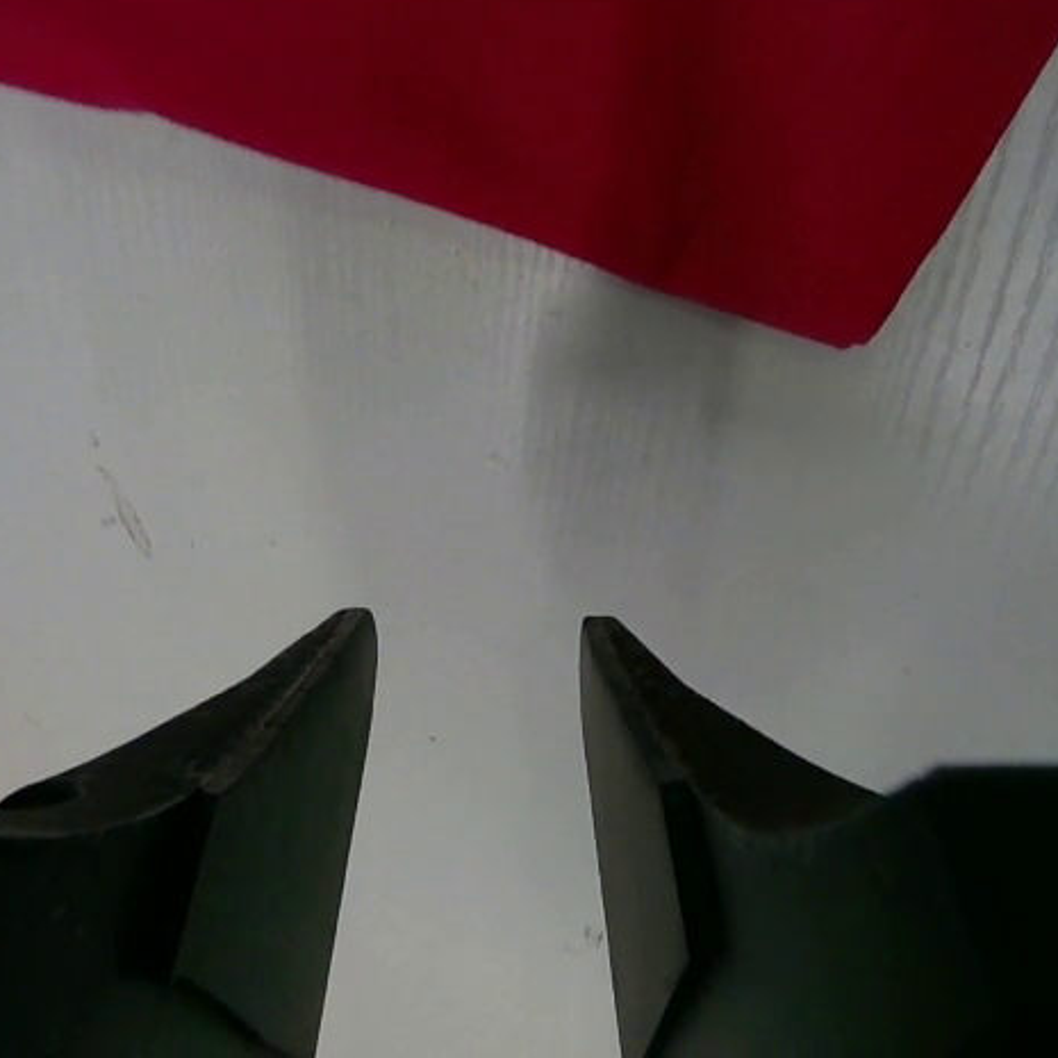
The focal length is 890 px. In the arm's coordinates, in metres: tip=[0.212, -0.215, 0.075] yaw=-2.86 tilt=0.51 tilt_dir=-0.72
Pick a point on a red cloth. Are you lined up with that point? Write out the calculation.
Red cloth: pixel (749, 137)
Going straight down, the gripper lands at: (562, 488)
Gap right in the image ≈ 0.033 m
Gap up in the image ≈ 0.074 m
Image right, in the arm's axes = (cos(yaw), sin(yaw)) = (cos(-2.86), sin(-2.86)) = (-0.961, -0.278)
Image up, in the arm's axes = (-sin(yaw), cos(yaw)) = (0.278, -0.961)
Move = gap right · image right + gap up · image up = 0.033 · (-0.961, -0.278) + 0.074 · (0.278, -0.961) = (-0.011, -0.080) m
Target = tip + move = (0.212, -0.215) + (-0.011, -0.080) = (0.201, -0.295) m
Length of the move = √((-0.011)² + (-0.080)²) = 0.081 m
Lined up (within 0.02 m)? 0.081 ≥ 0.02, so no
